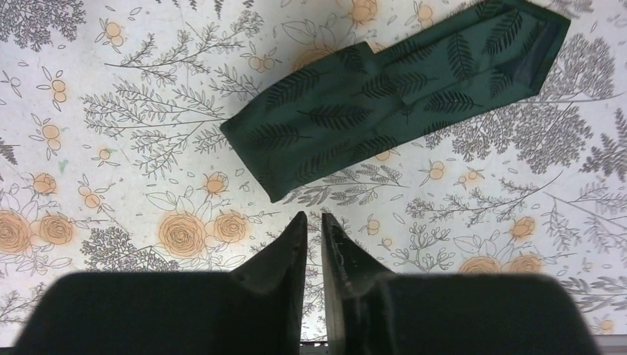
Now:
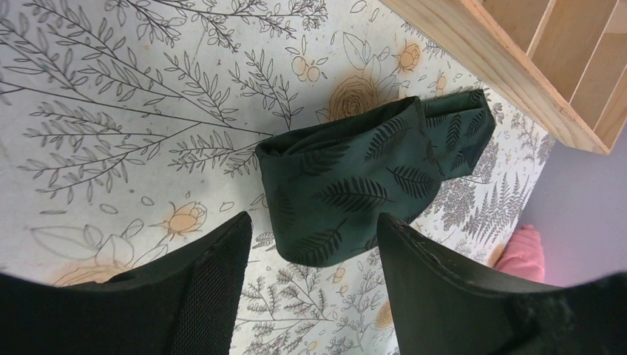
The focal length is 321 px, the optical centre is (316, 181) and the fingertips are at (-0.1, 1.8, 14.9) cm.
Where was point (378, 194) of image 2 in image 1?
[288, 134]
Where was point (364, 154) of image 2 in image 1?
[265, 106]
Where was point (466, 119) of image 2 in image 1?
[478, 34]
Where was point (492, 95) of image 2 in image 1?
out of view
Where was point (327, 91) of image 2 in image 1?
[286, 71]
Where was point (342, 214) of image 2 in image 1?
[265, 154]
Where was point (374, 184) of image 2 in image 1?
[284, 126]
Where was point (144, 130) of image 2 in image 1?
[176, 134]
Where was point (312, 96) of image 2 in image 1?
[274, 79]
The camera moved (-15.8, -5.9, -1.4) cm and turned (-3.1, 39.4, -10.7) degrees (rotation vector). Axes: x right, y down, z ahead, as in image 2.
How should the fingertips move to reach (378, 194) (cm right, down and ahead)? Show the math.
In image 1: (288, 134)
Lens distortion: small
Without the rotation = (288, 134) rotated by (3.1, -39.4, 10.7) degrees = (19, 61)
Parallax in x = 19 − 378 = -359 px
Pixels from centre = 19 − 316 = -297 px
Depth = (focal length × move right − pixels from centre × move ahead) ÷ parallax = (321 × (-15.8) − (-297) × (-1.4)) ÷ (-359) = (-5071.8 − 415.8) ÷ (-359) = -5487.6 ÷ (-359) = 15.3 cm
Right of the camera = (x − centre x) × depth ÷ focal length = (378 − 316) × 15.3 ÷ 321 = 3.0 cm
Down from the camera = (y − centre y) × depth ÷ focal length = (194 − 181) × 15.3 ÷ 321 = 0.6 cm
From the fingertips = (right, down, depth) − fingertips = (3.0, 0.6, 15.3) − (-0.1, 1.8, 14.9) = (3.1, -1.2, 0.4) cm
Between the fingers? maybe
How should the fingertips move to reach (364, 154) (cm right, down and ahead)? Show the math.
In image 1: (265, 106)
Lens distortion: small
Without the rotation = (265, 106) rotated by (3.1, -39.4, 10.7) degrees = (-18, 7)
Parallax in x = -18 − 364 = -382 px
Pixels from centre = -18 − 316 = -334 px
Depth = (focal length × move right − pixels from centre × move ahead) ÷ parallax = (321 × (-15.8) − (-334) × (-1.4)) ÷ (-382) = (-5071.8 − 467.6) ÷ (-382) = -5539.4 ÷ (-382) = 14.5 cm
Right of the camera = (x − centre x) × depth ÷ focal length = (364 − 316) × 14.5 ÷ 321 = 2.2 cm
Down from the camera = (y − centre y) × depth ÷ focal length = (154 − 181) × 14.5 ÷ 321 = -1.2 cm
From the fingertips = (right, down, depth) − fingertips = (2.2, -1.2, 14.5) − (-0.1, 1.8, 14.9) = (2.3, -3.0, -0.4) cm
Between the fingers? no
